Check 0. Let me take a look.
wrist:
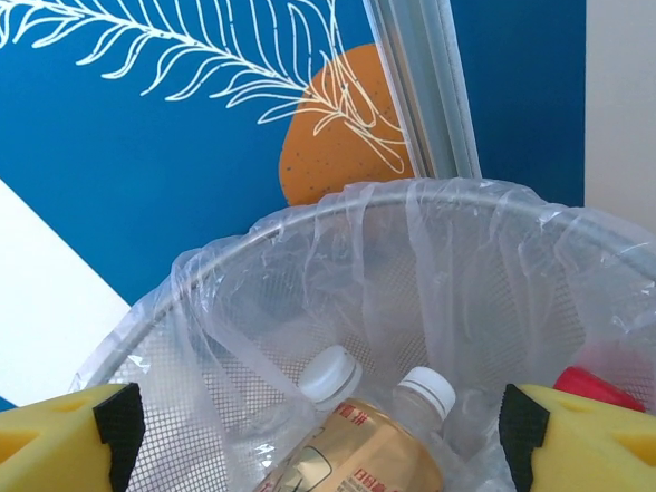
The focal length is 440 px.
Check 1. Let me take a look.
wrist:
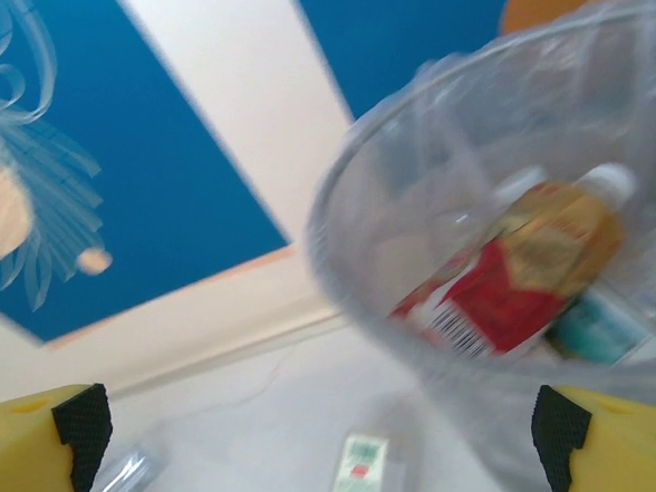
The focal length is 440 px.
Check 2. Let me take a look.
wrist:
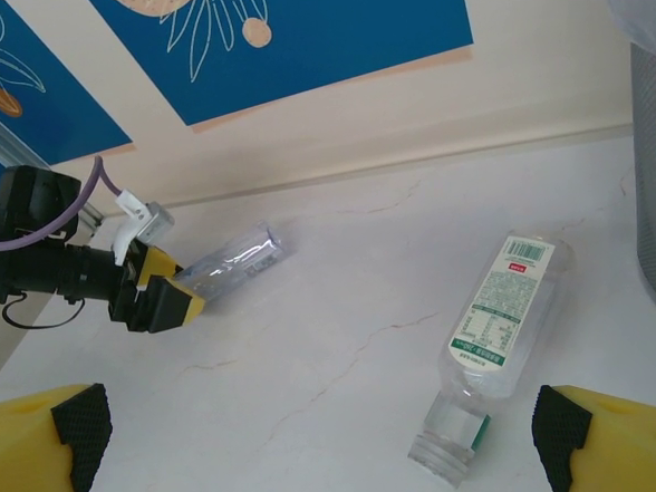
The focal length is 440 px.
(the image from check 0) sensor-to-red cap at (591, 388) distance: 18.0 cm
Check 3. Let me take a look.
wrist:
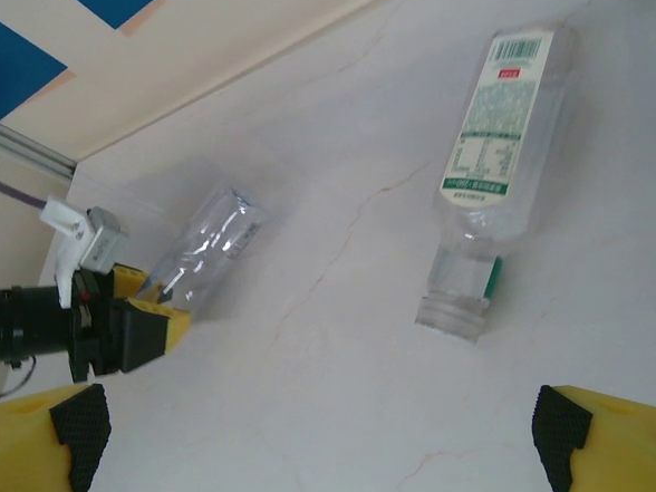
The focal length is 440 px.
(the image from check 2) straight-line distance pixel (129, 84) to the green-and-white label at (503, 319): 58.1 cm
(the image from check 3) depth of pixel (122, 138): 74.8 cm
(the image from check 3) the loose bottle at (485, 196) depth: 25.9 cm
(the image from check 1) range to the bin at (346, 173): 29.1 cm
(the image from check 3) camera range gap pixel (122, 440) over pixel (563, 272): 18.1 cm
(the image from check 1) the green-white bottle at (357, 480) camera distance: 35.6 cm
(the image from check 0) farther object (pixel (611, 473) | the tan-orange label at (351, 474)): The tan-orange label at (351, 474)
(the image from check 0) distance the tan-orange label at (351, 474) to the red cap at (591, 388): 10.7 cm
